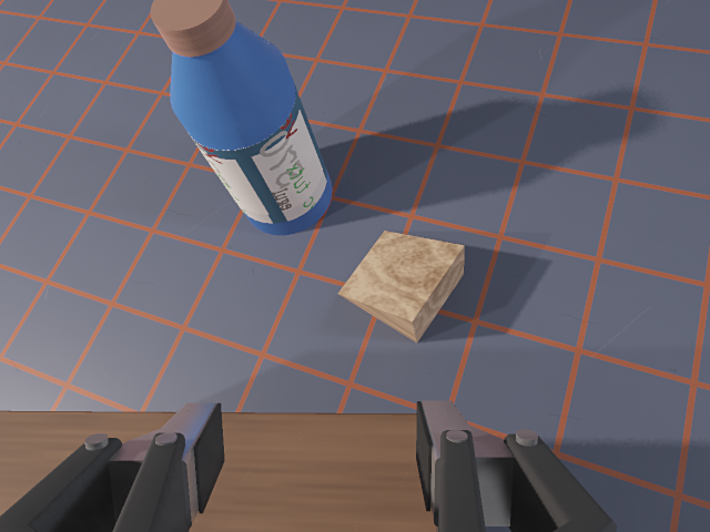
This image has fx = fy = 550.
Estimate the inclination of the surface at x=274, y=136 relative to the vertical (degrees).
Around 1°.

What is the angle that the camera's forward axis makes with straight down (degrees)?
Around 27°.

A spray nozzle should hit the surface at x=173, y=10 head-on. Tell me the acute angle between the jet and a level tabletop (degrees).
Around 90°.

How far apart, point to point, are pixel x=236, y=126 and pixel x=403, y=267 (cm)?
Around 11 centimeters.

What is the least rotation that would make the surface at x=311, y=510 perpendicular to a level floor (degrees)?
Around 90°.

